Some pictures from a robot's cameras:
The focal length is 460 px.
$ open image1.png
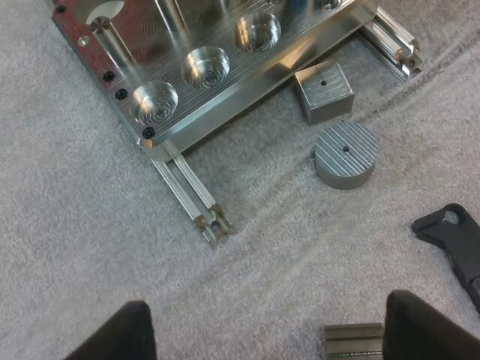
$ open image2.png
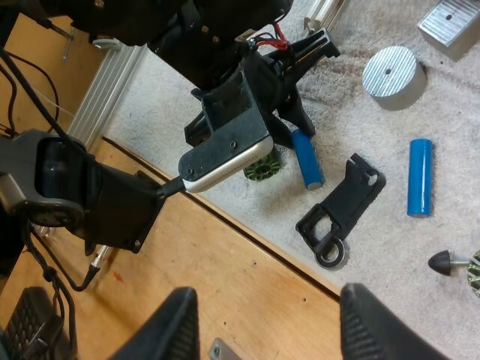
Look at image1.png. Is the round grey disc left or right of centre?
right
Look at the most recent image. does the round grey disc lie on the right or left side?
right
